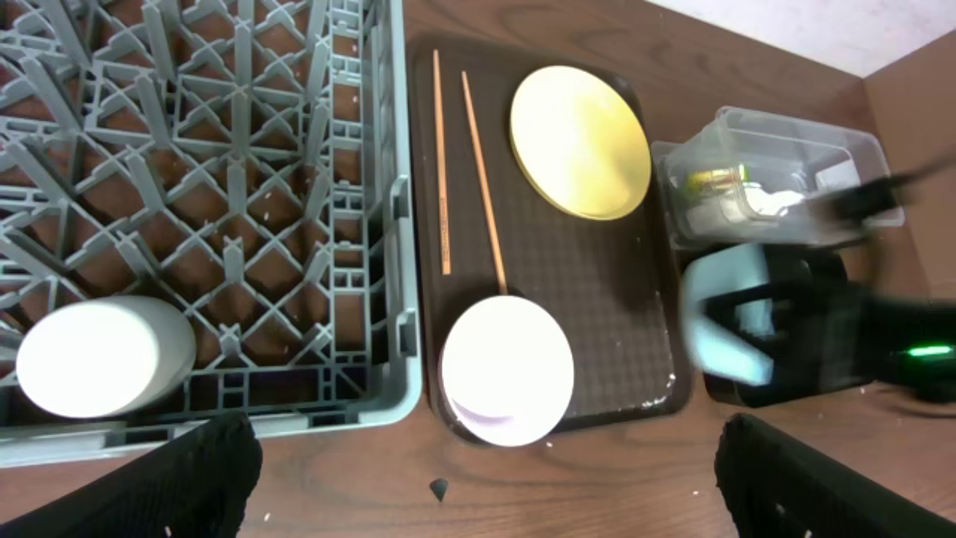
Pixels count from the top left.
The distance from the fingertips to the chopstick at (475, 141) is 0.427 m.
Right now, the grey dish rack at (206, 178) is 0.354 m from the gripper tips.
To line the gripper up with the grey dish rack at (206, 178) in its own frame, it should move 0.207 m to the left and 0.026 m down.
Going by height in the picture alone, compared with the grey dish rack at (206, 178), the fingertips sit lower.
